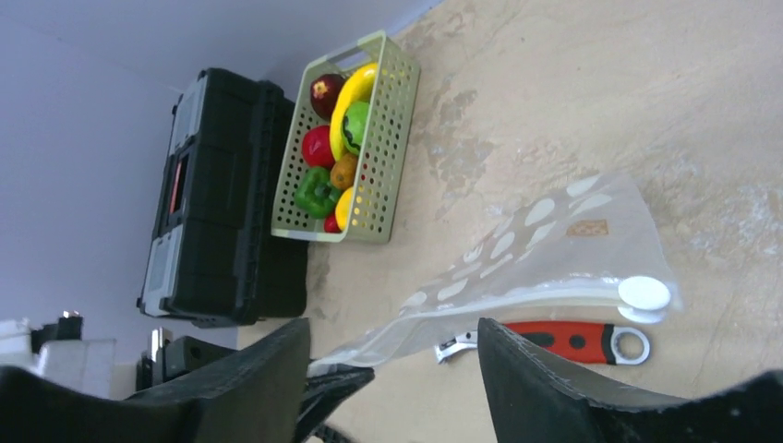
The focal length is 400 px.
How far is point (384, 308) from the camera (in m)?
0.544
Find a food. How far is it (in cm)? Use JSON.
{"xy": [327, 85], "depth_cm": 62.1}
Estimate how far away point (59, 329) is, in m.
0.160
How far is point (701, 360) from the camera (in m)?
0.297
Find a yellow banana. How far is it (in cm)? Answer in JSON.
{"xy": [357, 88], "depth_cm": 58.4}
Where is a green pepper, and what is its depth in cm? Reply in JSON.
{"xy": [317, 196], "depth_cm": 60.3}
